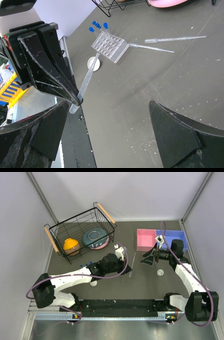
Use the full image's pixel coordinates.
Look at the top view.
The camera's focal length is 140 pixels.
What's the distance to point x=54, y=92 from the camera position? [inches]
It's 9.1 in away.

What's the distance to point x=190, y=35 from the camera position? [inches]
It's 13.3 in away.

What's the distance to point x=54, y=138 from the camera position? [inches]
It's 4.5 in away.

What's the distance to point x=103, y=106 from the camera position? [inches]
It's 16.6 in away.

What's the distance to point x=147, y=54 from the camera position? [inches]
It's 15.5 in away.

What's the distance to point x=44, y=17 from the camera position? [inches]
It's 28.1 in away.

